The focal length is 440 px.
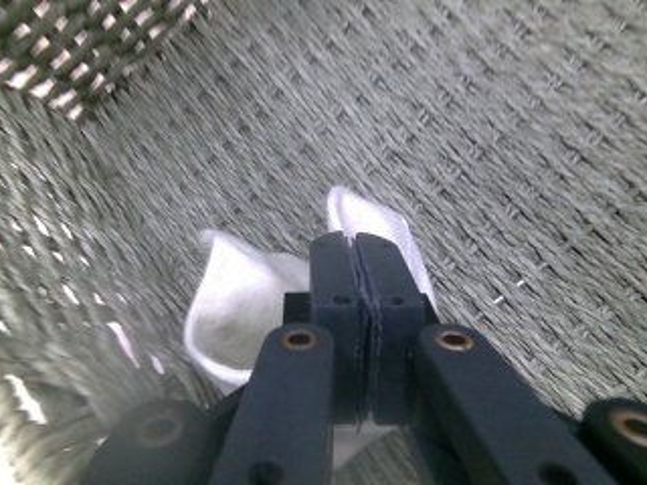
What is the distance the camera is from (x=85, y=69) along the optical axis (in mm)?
187

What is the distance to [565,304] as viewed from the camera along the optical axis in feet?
0.542

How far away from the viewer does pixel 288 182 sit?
19.0 centimetres

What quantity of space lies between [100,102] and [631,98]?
0.752ft

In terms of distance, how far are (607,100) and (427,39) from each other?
0.073 m

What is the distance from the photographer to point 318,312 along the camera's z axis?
0.079 metres

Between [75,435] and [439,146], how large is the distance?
15.5cm

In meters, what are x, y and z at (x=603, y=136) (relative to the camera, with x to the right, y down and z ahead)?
(0.106, -0.040, 0.168)

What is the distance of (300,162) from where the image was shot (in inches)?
7.47

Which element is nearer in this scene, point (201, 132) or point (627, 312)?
point (627, 312)

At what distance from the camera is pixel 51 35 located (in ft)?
0.541

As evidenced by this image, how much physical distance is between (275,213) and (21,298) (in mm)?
105

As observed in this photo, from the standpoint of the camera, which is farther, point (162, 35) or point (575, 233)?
point (162, 35)

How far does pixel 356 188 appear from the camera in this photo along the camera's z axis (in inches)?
7.25

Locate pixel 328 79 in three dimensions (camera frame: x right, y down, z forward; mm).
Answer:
(2, -71, 191)

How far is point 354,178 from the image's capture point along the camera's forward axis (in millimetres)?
185

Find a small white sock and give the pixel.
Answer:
(237, 304)

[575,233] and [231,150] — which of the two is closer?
[575,233]
